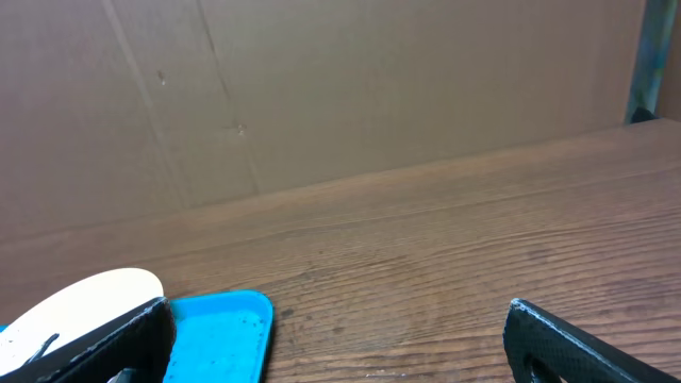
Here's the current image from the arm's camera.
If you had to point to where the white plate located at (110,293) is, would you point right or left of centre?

left

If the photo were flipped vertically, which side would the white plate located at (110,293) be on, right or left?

left

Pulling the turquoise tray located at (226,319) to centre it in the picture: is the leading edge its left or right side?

right

